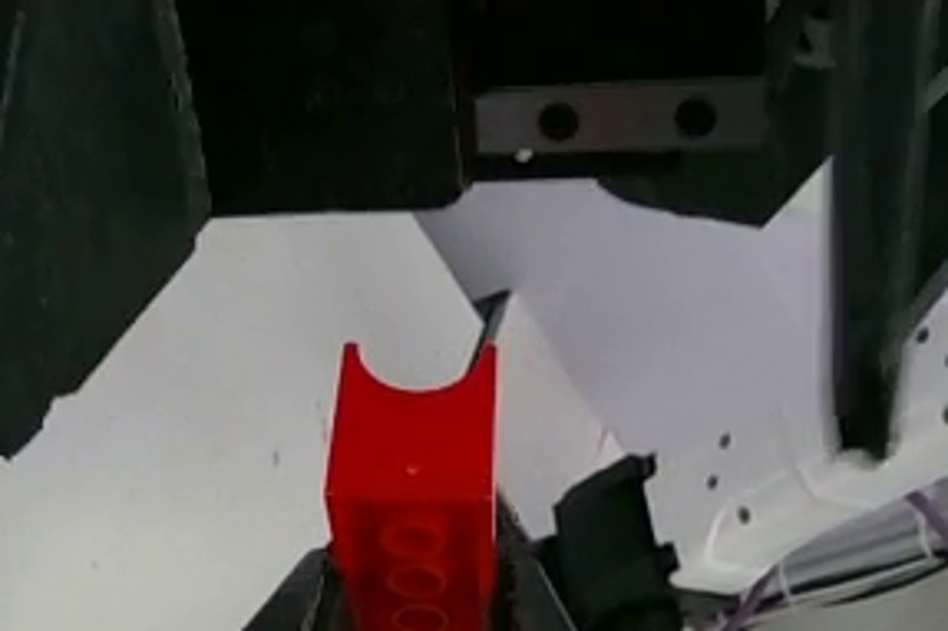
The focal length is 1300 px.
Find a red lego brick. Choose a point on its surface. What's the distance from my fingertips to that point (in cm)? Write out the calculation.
Where the fingertips would meet: at (423, 578), depth ≈ 14.9 cm
Red lego brick: at (414, 500), depth ≈ 12.1 cm
Forward = object depth − fingertip depth = 12.1 − 14.9 = -2.8 cm
Right of the fingertips ≈ 0.0 cm
Down from the fingertips ≈ -1.1 cm
Straight-line distance = √(forward² + right² + down²) = √((-2.8)² + 0.0² + (-1.1)²) = 3.0 cm
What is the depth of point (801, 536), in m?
0.56
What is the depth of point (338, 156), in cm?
18.8
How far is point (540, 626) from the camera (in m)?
0.12
